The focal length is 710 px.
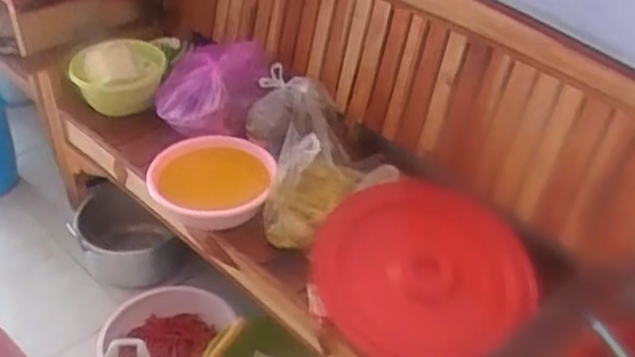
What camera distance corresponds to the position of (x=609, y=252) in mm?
1460

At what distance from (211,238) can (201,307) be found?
0.31 meters

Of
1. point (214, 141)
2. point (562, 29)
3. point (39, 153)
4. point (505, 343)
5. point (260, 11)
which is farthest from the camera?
point (39, 153)

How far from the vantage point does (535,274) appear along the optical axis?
4.055 ft

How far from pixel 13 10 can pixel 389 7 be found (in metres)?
0.86

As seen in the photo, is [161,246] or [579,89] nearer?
[579,89]

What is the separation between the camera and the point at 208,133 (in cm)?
141.7

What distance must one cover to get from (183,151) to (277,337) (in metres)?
0.45

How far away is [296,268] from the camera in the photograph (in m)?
1.29

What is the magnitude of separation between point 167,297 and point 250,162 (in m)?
0.45

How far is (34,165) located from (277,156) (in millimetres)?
801

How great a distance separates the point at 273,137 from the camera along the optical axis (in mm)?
1402

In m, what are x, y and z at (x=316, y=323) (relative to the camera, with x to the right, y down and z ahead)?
(-0.002, 0.257, 1.258)

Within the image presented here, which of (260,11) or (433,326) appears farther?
(260,11)

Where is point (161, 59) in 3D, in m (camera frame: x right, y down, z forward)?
(-0.353, -0.269, 1.599)

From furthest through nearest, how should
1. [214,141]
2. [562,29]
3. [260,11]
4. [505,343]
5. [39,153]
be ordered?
[39,153] → [260,11] → [214,141] → [562,29] → [505,343]

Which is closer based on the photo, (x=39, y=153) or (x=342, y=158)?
(x=342, y=158)

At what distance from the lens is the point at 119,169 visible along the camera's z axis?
5.074 feet

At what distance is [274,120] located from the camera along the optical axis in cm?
140.9

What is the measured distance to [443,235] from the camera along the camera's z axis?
1.30 m

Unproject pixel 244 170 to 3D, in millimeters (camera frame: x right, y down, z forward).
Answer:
(-140, -15, 1362)

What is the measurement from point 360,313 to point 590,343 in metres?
0.37

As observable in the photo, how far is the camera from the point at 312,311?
1.25 m
